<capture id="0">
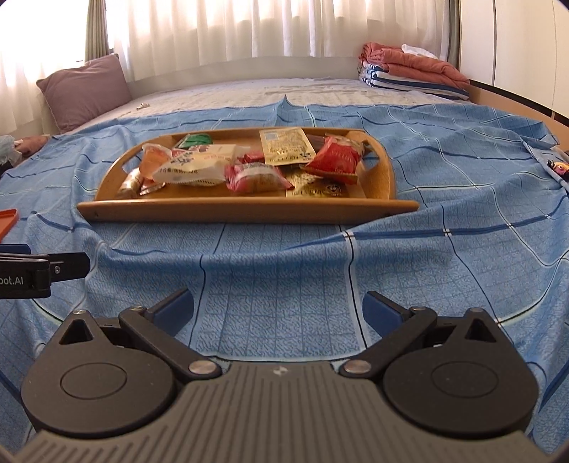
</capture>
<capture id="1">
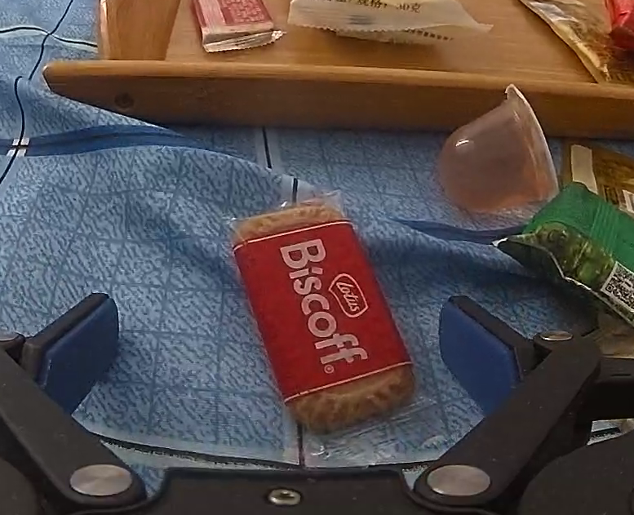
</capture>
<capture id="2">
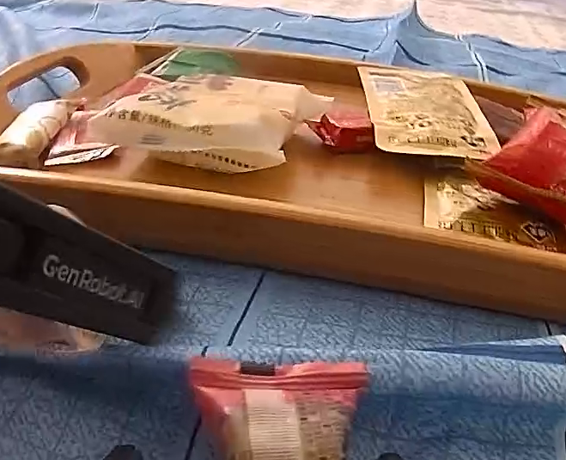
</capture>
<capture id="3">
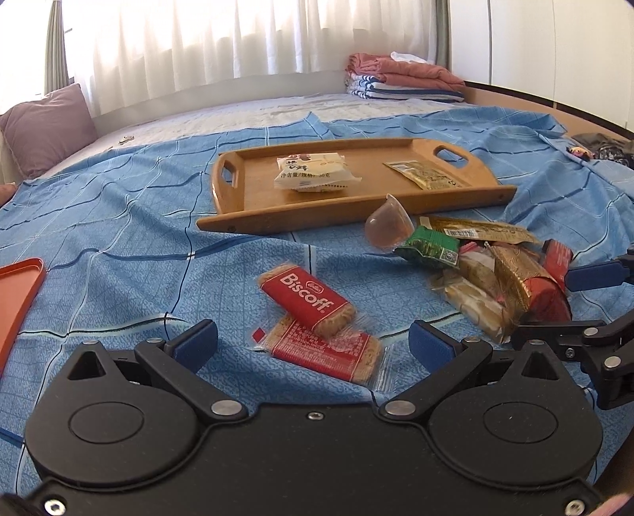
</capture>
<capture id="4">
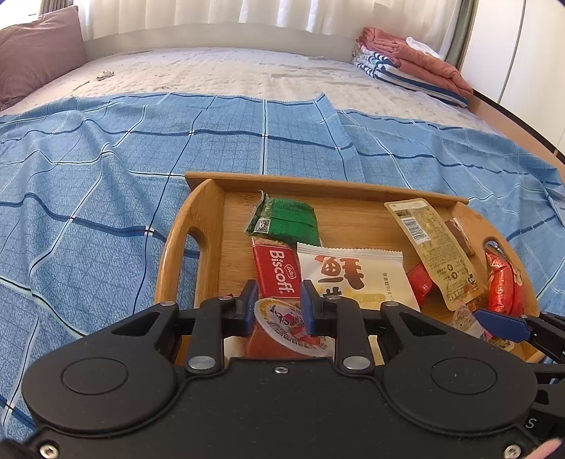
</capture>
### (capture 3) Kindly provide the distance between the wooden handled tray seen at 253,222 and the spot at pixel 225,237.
Around 34 millimeters.

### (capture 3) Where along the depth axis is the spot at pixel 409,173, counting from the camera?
371 millimeters from the camera.

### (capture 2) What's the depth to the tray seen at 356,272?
Looks like 230 millimeters.

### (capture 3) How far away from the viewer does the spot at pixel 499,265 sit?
I'd say 177 millimeters.

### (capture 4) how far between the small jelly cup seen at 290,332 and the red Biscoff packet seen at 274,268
66 millimeters or so.

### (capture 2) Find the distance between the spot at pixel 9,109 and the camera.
327 millimeters from the camera.

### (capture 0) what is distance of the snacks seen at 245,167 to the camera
It's about 274 millimeters away.

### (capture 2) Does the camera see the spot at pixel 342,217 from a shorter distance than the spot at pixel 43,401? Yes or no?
no

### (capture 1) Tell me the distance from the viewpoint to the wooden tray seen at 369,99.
Roughly 228 millimeters.

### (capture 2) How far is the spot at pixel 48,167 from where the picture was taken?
Looks like 295 millimeters.

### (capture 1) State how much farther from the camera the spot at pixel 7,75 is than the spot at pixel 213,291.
Looks like 43 millimeters.

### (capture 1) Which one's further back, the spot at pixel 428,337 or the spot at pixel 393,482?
The spot at pixel 428,337 is farther.

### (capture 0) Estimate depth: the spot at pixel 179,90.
Roughly 1329 millimeters.

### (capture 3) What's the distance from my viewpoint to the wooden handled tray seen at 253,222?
Around 264 millimeters.

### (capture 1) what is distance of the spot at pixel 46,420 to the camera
About 73 millimeters.

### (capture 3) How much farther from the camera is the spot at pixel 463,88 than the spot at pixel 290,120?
It's 405 millimeters deeper.

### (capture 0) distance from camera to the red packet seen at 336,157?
Around 268 millimeters.

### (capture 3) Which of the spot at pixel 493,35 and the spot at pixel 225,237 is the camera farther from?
I'd go with the spot at pixel 493,35.

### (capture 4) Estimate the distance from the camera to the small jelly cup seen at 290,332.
The camera is 128 millimeters from the small jelly cup seen at 290,332.

